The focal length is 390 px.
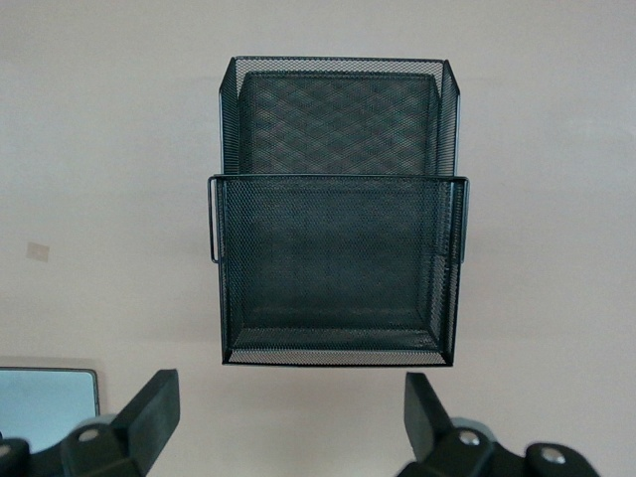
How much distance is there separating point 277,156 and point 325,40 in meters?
0.161

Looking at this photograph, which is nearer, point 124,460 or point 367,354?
point 124,460

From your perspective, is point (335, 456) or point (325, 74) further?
point (335, 456)

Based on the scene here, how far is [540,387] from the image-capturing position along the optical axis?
573 mm

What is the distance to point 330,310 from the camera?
550mm

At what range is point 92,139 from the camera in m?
0.515

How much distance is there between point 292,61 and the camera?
1.444ft

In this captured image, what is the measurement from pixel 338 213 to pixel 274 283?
134 millimetres

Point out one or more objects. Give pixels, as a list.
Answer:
- black two-tier mesh basket (338, 248)

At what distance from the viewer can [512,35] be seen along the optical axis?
0.494 meters

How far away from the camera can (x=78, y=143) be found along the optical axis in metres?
0.516

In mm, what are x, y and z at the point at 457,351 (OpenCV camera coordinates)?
(202, 164, 564)

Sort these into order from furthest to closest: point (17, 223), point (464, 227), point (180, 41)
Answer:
1. point (17, 223)
2. point (180, 41)
3. point (464, 227)

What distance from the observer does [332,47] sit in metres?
0.497

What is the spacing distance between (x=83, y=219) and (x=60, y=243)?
0.052 m

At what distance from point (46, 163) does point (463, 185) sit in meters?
0.537

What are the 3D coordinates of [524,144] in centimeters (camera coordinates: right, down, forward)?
(27.5, -12.9, 51.7)

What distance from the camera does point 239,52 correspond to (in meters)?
0.498
